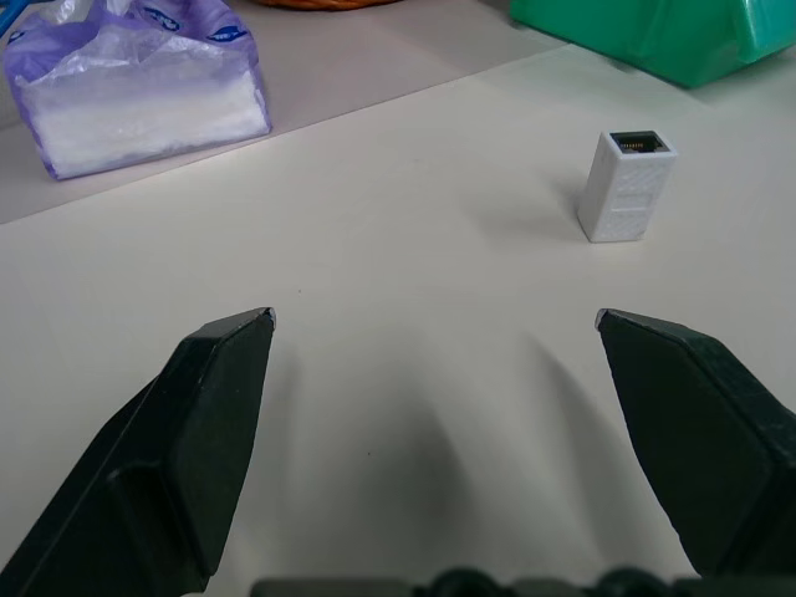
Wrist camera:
(1) From the image, estimate how long the white coupler at (627, 187) really is. Give it in cm.
Solution: 3.7
(2) Width of the white coupler at (627, 187) please. Give it in cm.
Solution: 2.3
